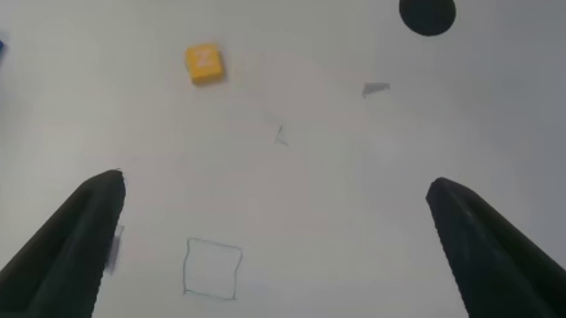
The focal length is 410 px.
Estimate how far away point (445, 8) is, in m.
0.416
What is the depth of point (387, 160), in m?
0.394
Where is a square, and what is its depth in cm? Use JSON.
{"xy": [211, 258], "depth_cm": 37.3}
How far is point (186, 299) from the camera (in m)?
0.367
